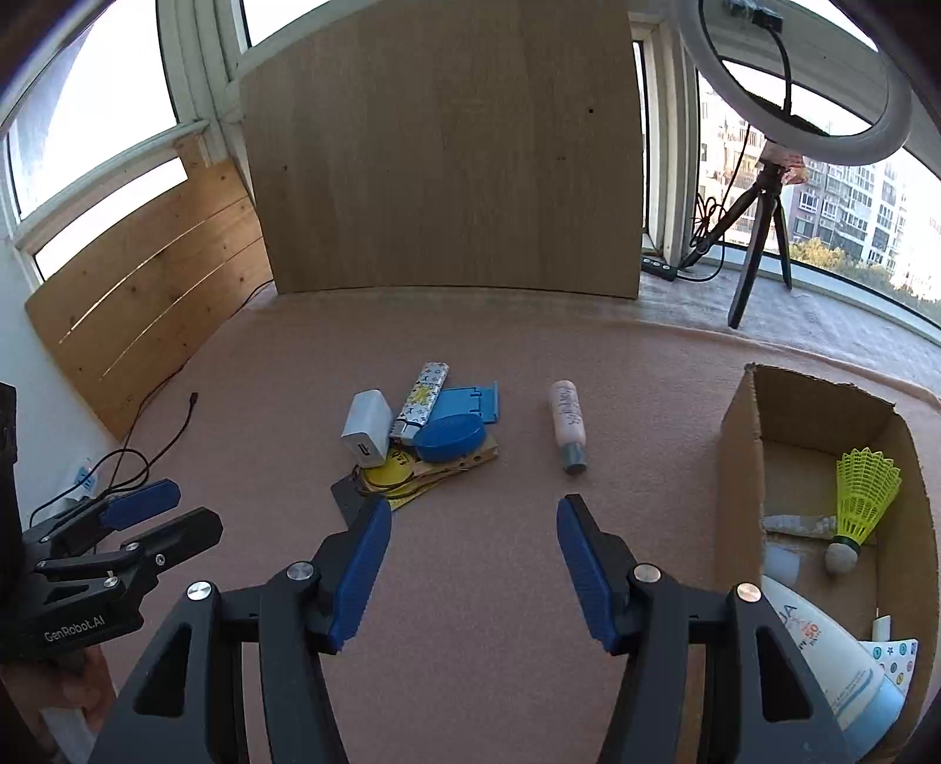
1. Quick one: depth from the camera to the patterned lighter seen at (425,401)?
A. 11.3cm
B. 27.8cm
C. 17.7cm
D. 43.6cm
B
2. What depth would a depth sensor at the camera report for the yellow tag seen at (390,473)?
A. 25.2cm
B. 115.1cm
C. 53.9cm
A
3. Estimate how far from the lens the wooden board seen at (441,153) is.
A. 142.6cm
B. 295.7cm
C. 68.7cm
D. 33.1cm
D
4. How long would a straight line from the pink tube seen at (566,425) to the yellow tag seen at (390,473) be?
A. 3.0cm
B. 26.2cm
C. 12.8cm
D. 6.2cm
C
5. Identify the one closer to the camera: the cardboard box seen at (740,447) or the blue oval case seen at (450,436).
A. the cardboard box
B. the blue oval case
A
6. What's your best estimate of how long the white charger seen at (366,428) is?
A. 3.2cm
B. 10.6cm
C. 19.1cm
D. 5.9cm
D
